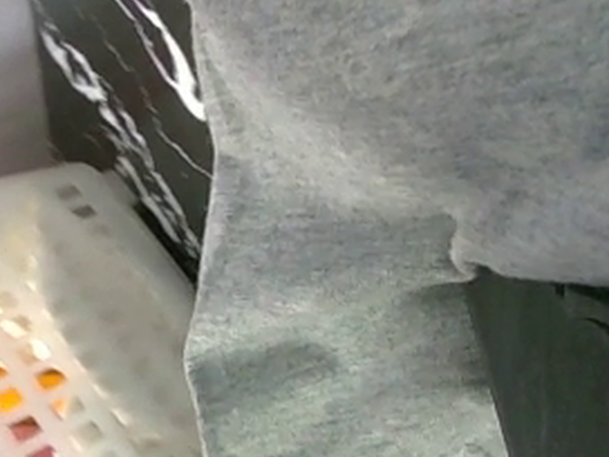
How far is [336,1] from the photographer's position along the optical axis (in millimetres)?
109

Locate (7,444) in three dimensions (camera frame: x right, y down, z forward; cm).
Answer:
(-8.2, 5.9, 24.2)

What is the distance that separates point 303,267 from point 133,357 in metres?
0.142

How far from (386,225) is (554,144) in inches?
1.48

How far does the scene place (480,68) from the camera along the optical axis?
0.102m

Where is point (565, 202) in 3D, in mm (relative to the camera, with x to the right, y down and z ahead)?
(30, -3, 106)

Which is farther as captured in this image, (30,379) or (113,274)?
(113,274)

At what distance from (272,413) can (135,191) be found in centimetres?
16.3

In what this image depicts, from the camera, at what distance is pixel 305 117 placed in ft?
0.398

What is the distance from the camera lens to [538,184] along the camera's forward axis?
0.107 meters

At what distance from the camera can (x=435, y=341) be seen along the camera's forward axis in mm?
153

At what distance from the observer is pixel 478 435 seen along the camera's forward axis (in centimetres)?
16.4

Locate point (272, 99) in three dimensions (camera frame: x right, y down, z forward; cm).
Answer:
(-0.5, -1.9, 12.4)

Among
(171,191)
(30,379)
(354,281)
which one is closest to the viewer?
(354,281)

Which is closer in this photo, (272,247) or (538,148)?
(538,148)

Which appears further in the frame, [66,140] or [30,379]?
[66,140]

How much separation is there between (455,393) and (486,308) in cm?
2.4

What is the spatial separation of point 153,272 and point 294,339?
0.468ft

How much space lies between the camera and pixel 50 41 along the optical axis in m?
0.314

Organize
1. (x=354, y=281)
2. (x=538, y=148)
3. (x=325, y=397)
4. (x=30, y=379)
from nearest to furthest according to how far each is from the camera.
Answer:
(x=538, y=148) < (x=354, y=281) < (x=325, y=397) < (x=30, y=379)

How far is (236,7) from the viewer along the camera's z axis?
118mm

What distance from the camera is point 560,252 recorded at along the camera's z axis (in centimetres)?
11.0

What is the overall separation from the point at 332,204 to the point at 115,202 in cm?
19.2
